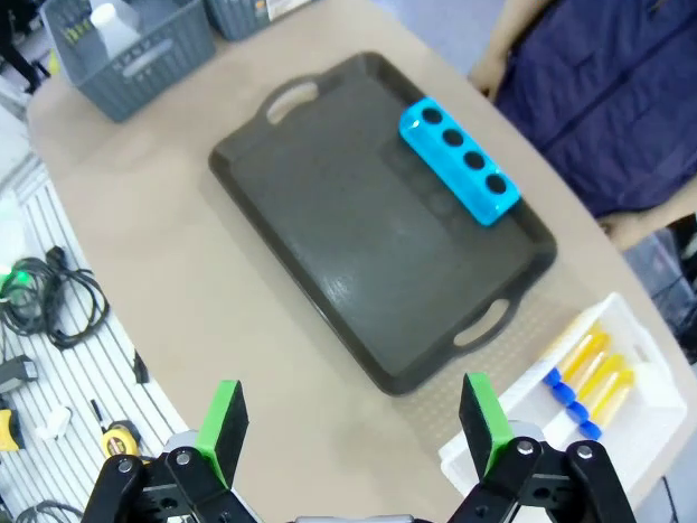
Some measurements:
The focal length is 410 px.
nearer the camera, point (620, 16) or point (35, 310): Point (620, 16)
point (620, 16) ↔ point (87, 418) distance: 1025 millimeters
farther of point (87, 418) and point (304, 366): Point (87, 418)
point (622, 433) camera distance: 430 millimeters
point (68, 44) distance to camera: 536 millimeters
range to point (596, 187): 558 millimeters
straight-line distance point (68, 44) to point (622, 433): 1096 millimeters
